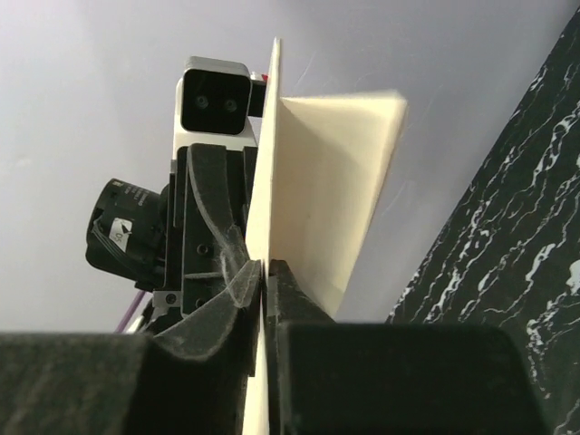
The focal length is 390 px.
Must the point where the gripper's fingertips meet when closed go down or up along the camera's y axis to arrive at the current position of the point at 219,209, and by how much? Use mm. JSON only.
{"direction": "up", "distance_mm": 23}

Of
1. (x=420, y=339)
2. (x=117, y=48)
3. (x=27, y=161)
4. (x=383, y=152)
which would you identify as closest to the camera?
(x=420, y=339)

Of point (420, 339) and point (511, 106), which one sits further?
point (511, 106)

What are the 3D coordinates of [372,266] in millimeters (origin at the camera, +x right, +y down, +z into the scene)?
(153, 92, 737)

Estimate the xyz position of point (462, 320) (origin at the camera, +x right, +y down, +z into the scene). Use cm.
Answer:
(23.9, 14.2, 54.3)

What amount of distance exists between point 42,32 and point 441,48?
0.605 metres

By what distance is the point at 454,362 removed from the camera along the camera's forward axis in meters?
0.032

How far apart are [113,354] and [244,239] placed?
0.160m

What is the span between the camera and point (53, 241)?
65.8cm

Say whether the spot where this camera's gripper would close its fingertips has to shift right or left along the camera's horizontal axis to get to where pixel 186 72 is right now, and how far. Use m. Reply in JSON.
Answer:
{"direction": "left", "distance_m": 0.052}

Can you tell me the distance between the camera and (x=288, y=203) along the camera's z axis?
0.172 meters

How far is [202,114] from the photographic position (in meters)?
0.249

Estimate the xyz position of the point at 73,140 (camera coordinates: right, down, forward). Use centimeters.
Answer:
(-34.0, -12.2, 61.1)

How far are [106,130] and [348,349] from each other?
2.182 feet

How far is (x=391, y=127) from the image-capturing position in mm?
174

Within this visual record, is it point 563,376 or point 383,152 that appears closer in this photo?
point 383,152

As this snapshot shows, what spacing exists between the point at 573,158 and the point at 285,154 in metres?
0.474

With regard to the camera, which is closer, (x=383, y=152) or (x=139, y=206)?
(x=383, y=152)

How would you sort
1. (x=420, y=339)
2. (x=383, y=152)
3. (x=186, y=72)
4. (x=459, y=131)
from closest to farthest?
1. (x=420, y=339)
2. (x=383, y=152)
3. (x=186, y=72)
4. (x=459, y=131)

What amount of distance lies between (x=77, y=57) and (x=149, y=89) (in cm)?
11.0

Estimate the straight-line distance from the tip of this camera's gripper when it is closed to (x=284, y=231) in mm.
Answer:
28

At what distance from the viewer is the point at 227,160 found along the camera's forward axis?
0.743ft

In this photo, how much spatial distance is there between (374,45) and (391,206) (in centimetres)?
26.7

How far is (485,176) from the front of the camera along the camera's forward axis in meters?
0.624

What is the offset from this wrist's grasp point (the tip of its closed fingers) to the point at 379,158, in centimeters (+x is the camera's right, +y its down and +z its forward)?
(5.0, -4.5, 2.6)

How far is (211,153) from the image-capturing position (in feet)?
0.737

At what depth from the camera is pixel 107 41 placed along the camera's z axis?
1.877 ft
